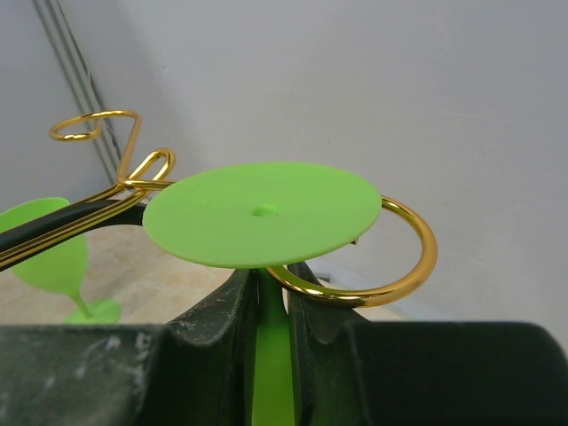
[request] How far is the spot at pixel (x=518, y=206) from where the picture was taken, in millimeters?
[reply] 307 millimeters.
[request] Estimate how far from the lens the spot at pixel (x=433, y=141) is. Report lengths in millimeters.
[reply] 328 millimeters.
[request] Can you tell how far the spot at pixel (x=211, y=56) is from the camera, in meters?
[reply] 0.458 meters.
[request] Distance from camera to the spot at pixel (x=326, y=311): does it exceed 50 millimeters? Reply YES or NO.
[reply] YES.
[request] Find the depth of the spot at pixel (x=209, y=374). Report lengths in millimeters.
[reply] 48 millimeters.
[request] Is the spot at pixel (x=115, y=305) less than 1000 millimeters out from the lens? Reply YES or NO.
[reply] YES.
